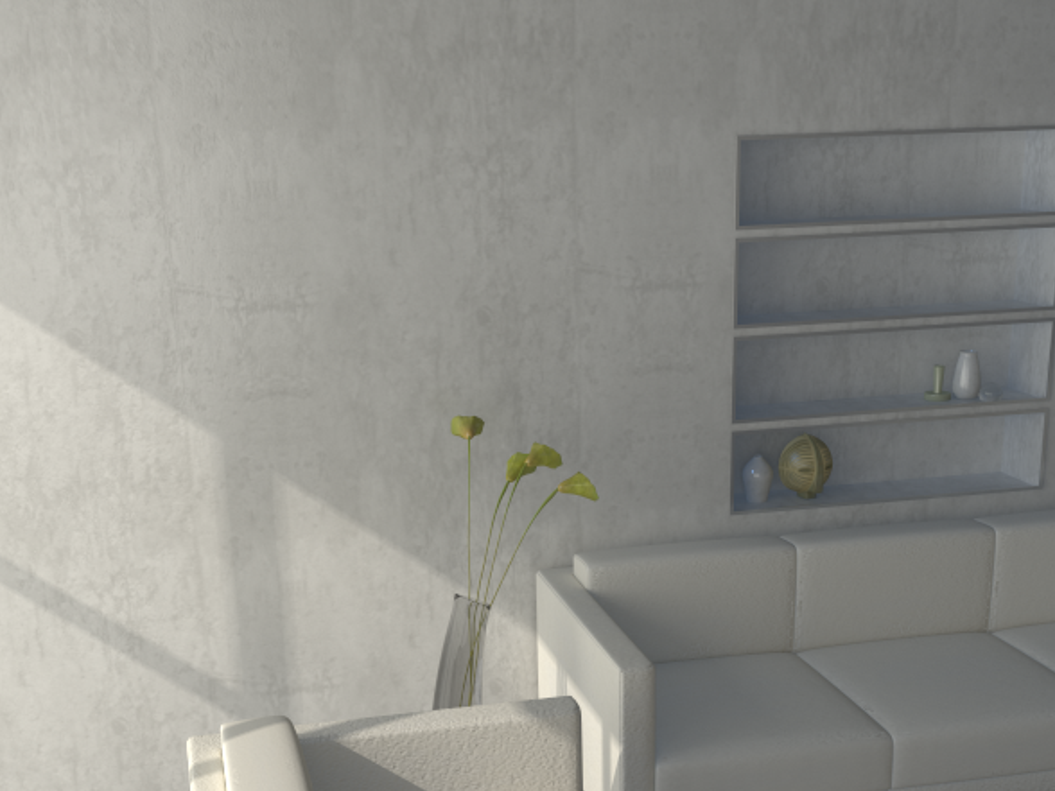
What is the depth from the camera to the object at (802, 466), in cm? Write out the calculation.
Edge pixels: (805, 434), (805, 499)
Actual span across the view ≈ 18.2 cm
Apparent span = 499 − 434 = 65 px
Focal length ≈ 1590 px
Distance = focal length × actual span ÷ apparent span = 1590 × 18.2 ÷ 65 = 445.2 cm
